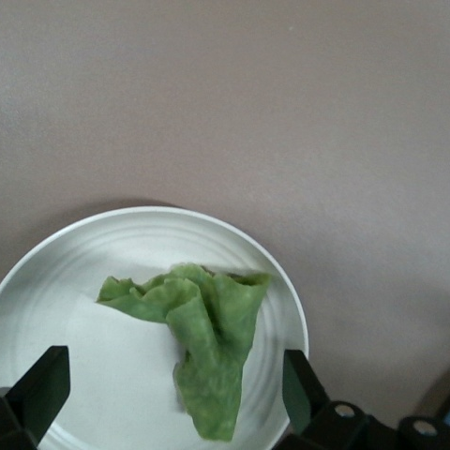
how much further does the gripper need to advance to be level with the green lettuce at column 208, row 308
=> 5.6 cm.
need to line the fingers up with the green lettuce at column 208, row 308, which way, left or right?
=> Right.
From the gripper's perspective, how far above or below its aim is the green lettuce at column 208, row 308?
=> Up: 0.9 cm.
